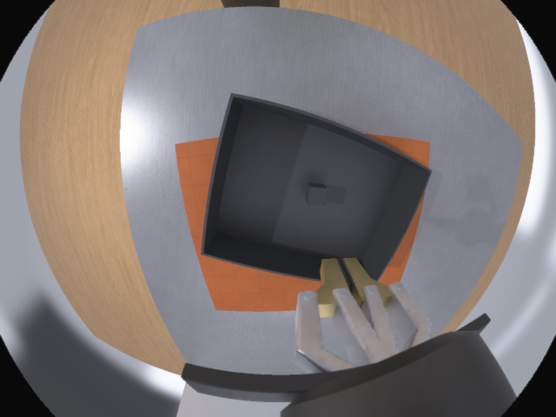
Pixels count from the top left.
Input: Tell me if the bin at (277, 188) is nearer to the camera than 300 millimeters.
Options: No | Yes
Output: Yes
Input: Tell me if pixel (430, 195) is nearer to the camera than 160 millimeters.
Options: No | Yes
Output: No
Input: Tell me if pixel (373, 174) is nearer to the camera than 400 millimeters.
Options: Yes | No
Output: Yes
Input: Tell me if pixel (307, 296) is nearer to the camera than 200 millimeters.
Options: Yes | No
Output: Yes
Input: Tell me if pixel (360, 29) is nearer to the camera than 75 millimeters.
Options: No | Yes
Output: No
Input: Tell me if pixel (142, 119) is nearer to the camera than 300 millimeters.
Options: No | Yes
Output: Yes
